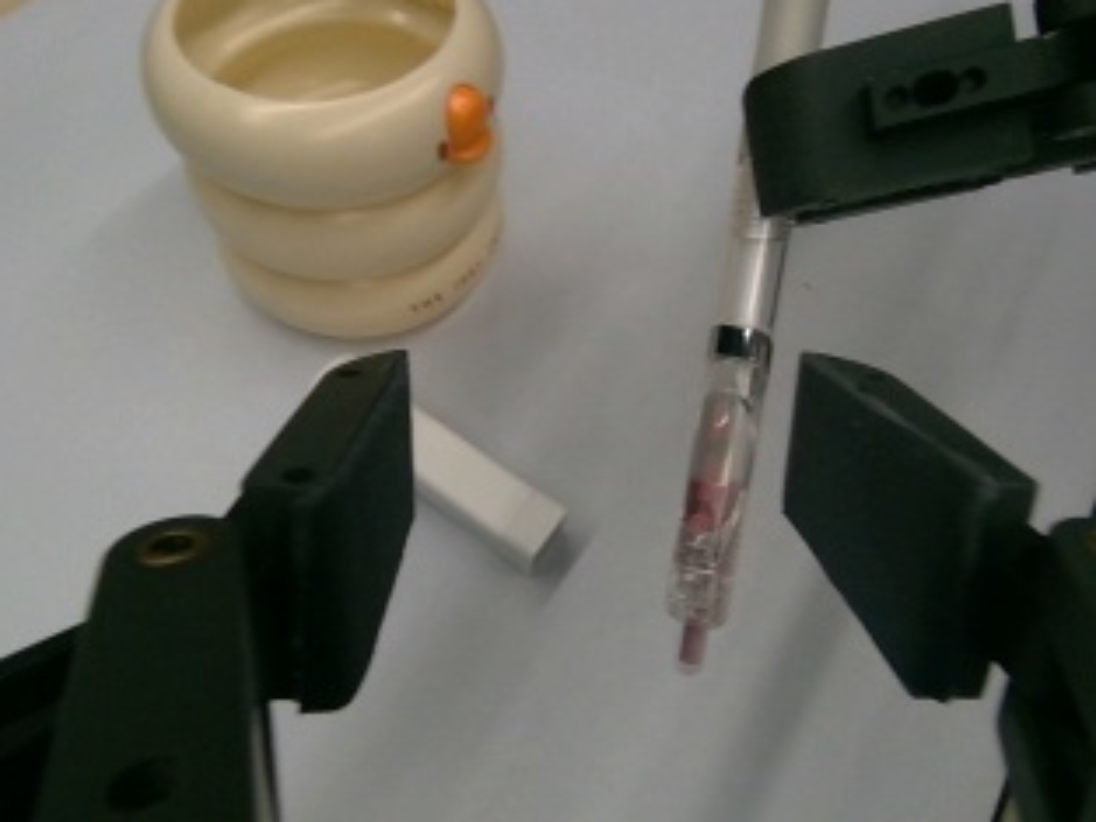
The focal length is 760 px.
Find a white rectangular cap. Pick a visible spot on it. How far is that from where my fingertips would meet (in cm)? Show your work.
Where the fingertips would meet: at (622, 446), depth ≈ 11.2 cm
White rectangular cap: at (488, 491), depth ≈ 22.6 cm
Ahead = object depth − fingertip depth = 22.6 − 11.2 = 11.4 cm
Right of the fingertips ≈ -2.9 cm
Down from the fingertips ≈ 2.0 cm
Straight-line distance = √(ahead² + right² + down²) = √(11.4² + (-2.9)² + 2.0²) = 11.9 cm
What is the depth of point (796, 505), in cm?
11.2
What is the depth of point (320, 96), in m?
0.25
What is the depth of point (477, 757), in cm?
20.9
